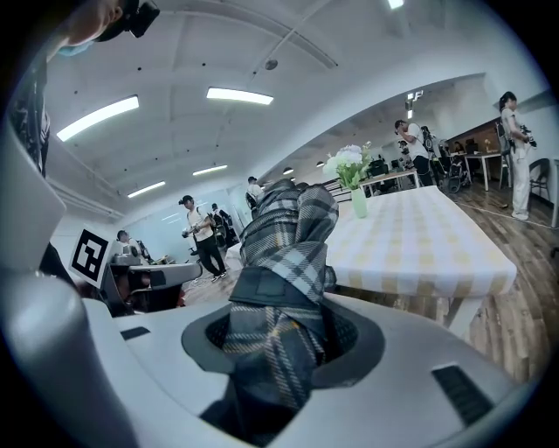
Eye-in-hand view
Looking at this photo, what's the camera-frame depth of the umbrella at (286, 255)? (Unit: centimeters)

8.8 centimeters.

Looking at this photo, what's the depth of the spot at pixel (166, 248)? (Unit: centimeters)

422.3 centimeters.

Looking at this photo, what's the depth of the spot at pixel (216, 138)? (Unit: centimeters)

400.5 centimeters.

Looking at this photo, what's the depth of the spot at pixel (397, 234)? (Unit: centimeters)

32.3 centimeters.

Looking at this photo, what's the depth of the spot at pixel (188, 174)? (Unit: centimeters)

468.2 centimeters.

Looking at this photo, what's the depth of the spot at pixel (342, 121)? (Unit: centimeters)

254.1 centimeters.

